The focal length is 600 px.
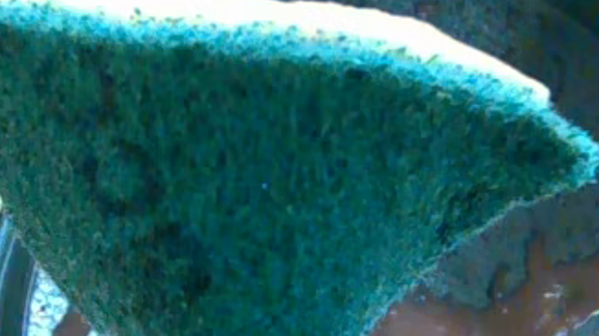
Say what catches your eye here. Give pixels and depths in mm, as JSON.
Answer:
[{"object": "sponge", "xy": [243, 186], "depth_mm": 63}]

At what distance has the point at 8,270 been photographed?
0.210 meters

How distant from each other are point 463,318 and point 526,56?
12.2cm

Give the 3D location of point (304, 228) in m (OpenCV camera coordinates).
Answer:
(0.000, 0.007, 0.065)

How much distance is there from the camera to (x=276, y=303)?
0.215 ft

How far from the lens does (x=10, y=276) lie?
0.691 feet

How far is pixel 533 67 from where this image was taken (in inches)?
10.87

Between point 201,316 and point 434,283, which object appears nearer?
point 201,316

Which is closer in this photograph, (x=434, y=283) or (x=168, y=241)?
(x=168, y=241)

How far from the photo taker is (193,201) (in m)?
0.064

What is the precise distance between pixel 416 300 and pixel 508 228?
55mm

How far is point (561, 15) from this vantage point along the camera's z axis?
10.68 inches

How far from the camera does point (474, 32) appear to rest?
0.869 ft

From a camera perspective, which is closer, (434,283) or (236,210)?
(236,210)

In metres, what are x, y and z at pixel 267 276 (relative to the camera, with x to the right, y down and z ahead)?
(-0.004, 0.012, 0.065)

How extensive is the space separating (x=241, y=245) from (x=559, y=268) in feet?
0.879

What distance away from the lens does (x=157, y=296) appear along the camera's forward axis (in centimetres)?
6.7
